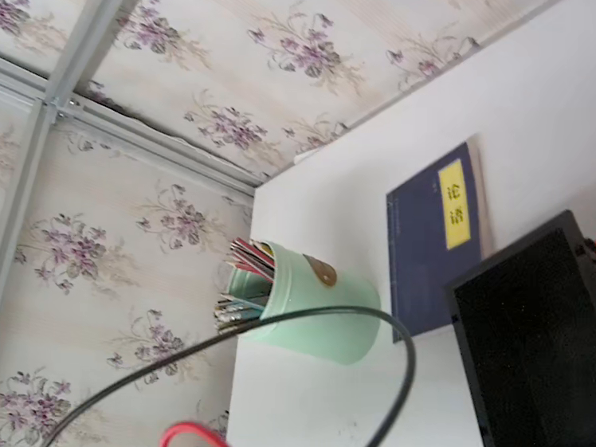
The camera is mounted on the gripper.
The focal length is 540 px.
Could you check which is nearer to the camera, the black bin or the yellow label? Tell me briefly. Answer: Looks like the black bin.
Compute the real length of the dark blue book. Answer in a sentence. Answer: I'd put the dark blue book at 18 centimetres.
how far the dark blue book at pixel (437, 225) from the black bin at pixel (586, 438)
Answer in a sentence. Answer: I get 25 centimetres.
